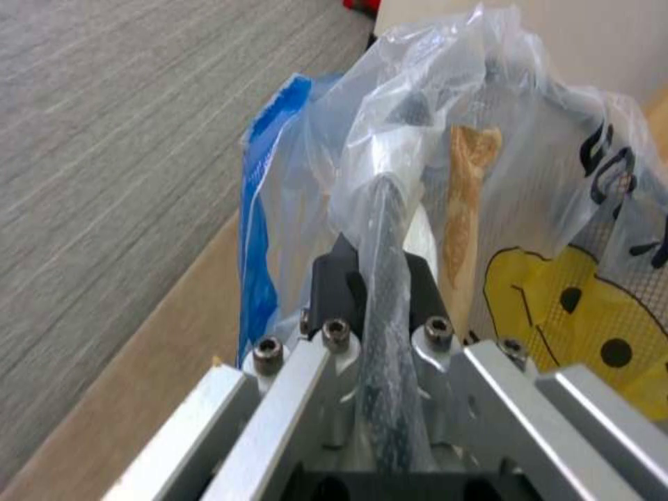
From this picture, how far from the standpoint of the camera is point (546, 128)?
6.61 inches

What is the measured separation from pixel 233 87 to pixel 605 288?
2.519 ft

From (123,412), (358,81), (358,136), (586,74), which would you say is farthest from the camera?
(586,74)

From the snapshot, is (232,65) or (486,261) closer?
(486,261)

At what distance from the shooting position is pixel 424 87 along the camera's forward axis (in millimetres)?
138

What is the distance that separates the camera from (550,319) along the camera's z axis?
0.209 m

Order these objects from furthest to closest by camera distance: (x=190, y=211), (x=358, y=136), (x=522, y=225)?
(x=190, y=211), (x=522, y=225), (x=358, y=136)

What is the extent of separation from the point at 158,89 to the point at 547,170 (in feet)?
2.541

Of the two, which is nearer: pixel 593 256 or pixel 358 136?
pixel 358 136

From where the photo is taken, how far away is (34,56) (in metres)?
0.689

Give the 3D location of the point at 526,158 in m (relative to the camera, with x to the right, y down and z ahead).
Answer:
(0.098, -0.037, 0.174)

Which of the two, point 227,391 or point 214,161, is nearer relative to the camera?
point 227,391

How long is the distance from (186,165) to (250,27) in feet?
1.366

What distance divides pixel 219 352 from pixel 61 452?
20.3cm

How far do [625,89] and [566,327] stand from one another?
781 mm

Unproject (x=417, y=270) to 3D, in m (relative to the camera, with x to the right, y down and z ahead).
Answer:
(0.028, 0.004, 0.118)

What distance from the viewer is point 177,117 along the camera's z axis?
0.700 meters

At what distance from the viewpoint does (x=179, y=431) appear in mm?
69

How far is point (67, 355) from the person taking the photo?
1.510 ft

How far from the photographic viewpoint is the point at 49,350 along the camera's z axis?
1.503 feet

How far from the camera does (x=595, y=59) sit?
73.8cm

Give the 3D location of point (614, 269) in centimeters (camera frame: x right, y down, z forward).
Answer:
(15.0, 0.7, 18.3)

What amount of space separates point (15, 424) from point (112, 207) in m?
0.271
